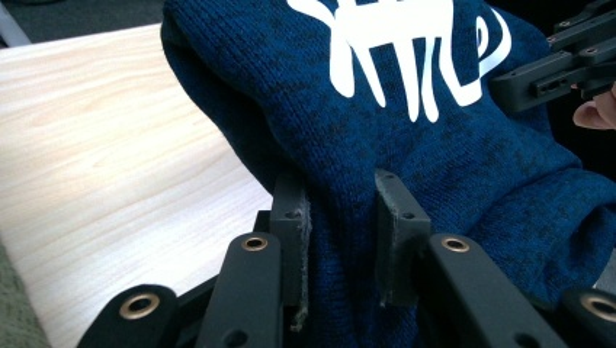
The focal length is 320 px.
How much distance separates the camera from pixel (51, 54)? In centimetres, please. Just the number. 33.4
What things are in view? A blue knitted garment with a white design, black gripper parts, a light wood surface and part of a hand.
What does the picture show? A black gripper holds a dark blue knitted garment with a white design above a light wood surface, with another black gripper at the upper right.
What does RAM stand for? Random access memory
